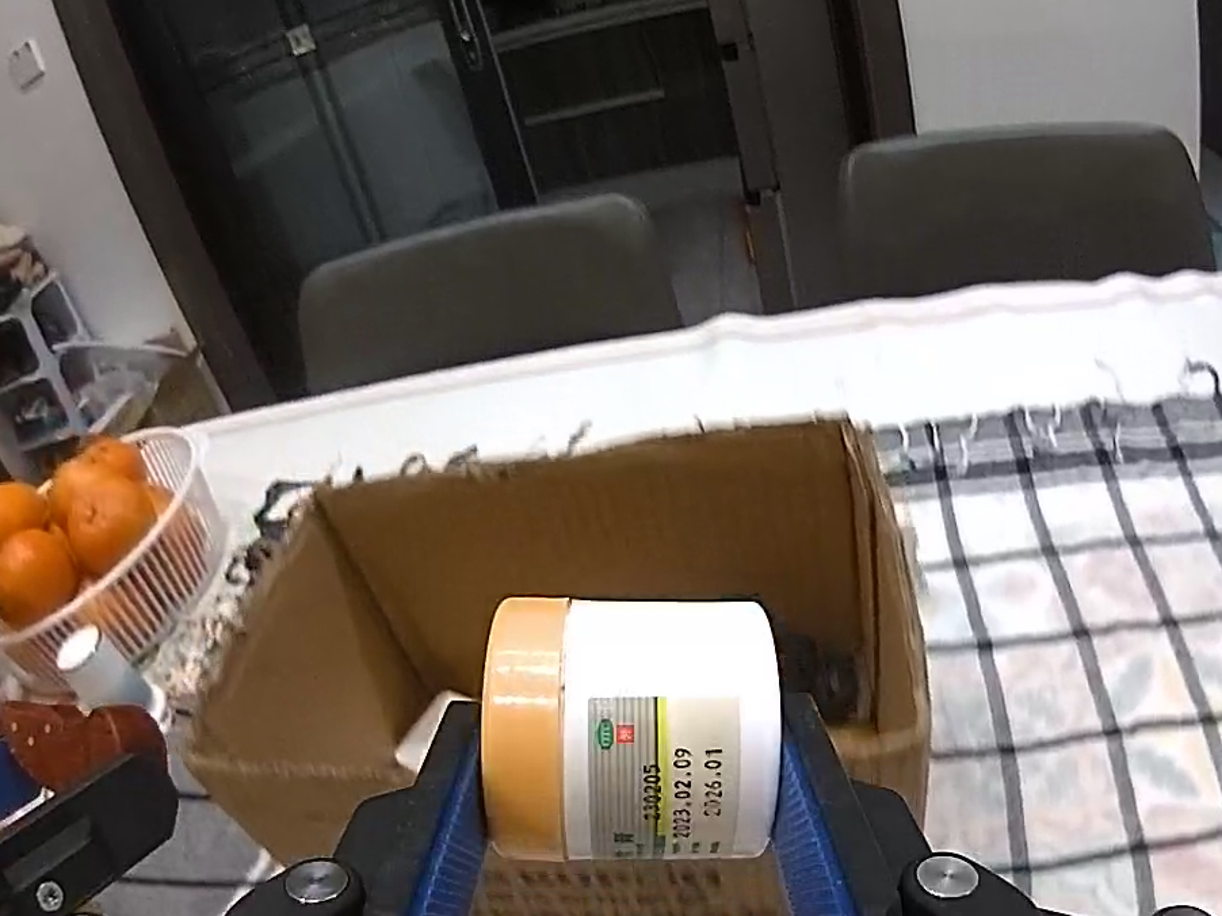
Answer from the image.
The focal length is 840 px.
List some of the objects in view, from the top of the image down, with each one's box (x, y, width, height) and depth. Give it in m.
gray chair: [840, 125, 374, 172]; 0.676 m
gray chair: [299, 195, 382, 197]; 0.712 m
orange fruit: [46, 454, 77, 73]; 0.520 m
orange fruit: [62, 474, 94, 103]; 0.487 m

